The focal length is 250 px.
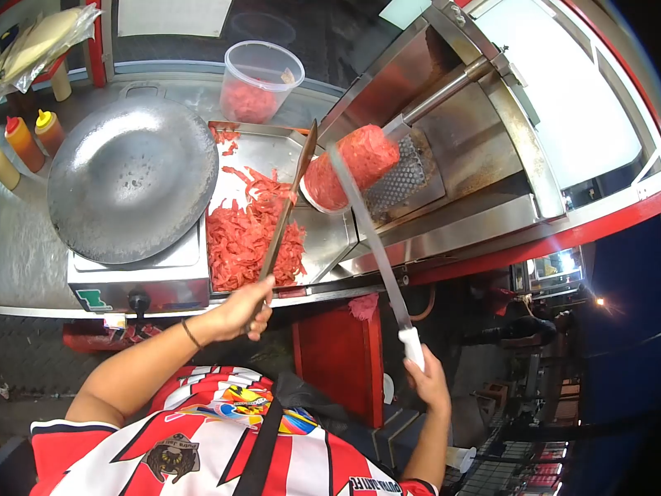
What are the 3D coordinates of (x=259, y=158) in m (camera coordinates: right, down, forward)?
(-0.174, -0.225, 0.590)

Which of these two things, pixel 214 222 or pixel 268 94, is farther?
pixel 268 94

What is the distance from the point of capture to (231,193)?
531mm

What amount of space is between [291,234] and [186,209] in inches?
9.78

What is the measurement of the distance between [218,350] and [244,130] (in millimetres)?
1174

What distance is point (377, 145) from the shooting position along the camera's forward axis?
0.371 metres

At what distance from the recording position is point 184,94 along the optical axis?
540mm

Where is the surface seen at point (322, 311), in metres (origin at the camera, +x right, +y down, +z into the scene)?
(-0.034, 0.278, 1.097)

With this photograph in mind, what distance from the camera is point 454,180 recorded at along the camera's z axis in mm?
400

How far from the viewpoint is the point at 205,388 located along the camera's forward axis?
1.155ft

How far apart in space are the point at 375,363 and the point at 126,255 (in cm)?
70.8

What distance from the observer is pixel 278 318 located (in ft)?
5.604

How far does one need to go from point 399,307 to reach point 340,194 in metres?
0.234

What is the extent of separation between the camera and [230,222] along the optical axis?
48.4 cm

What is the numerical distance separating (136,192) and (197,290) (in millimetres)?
276

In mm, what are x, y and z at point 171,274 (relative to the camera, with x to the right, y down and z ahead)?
(-269, 46, 370)

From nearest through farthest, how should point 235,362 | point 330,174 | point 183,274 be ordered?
point 183,274, point 330,174, point 235,362

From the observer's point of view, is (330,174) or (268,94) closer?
(330,174)

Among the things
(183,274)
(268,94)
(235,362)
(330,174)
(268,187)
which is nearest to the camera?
(183,274)

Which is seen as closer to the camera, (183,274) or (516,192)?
(516,192)

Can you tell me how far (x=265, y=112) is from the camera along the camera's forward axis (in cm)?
62.1

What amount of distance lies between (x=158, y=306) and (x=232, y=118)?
1.725ft

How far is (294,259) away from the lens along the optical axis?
55.1cm
